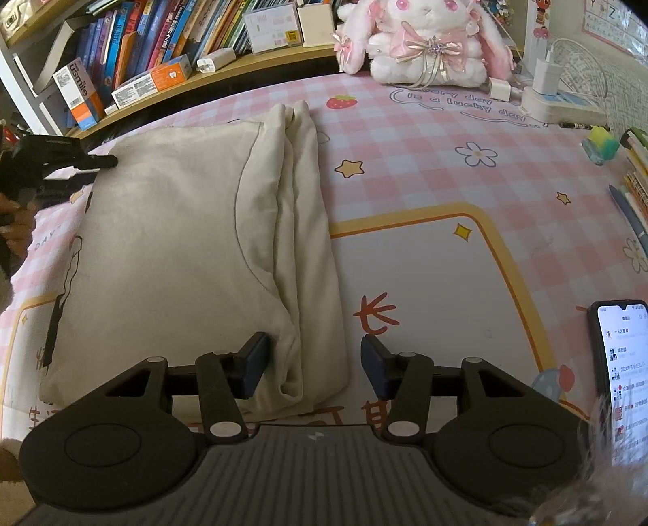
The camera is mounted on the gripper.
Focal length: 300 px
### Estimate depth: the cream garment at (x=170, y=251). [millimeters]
202

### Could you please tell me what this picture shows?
It shows a folded cream garment lying on a pink checked desk covering, with black gripper parts in the foreground and books, a plush toy and a lit phone around it.

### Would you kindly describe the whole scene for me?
A folded cream-coloured garment lies on a desk covered with a pink and white checked mat decorated with stars and flowers. Behind it are a shelf of books and small boxes and a white and pink plush toy with long ears, while a phone with its screen on rests at the right. Black gripper parts fill the bottom of the view, and another black device held by a hand is at the left edge.

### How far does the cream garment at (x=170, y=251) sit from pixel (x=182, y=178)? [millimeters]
86

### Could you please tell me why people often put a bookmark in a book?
They use it to find the page where they stopped reading.

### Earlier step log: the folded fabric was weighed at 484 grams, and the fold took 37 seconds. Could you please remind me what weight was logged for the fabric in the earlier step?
The logged weight was 484 grams.

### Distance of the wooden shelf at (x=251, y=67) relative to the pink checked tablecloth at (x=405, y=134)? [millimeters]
284

